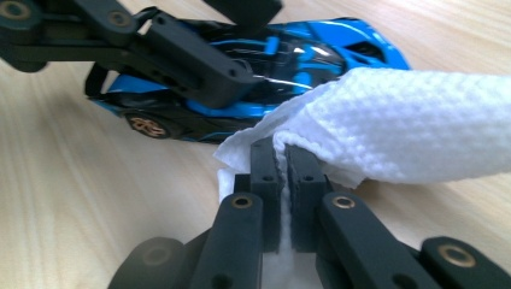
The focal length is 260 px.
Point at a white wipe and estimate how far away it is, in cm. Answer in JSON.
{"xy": [409, 136], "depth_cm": 6.5}
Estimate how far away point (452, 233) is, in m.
0.093
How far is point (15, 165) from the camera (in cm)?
14.8
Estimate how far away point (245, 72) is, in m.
0.092
